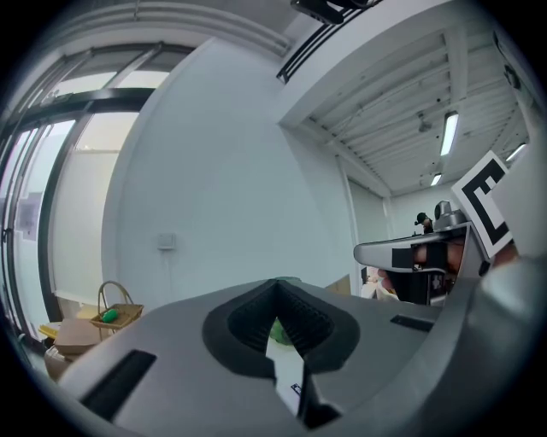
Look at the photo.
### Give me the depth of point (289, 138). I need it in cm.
123.7 centimeters

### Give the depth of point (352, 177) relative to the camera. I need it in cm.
249.1 centimeters

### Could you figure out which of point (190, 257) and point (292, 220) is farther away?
Point (292, 220)

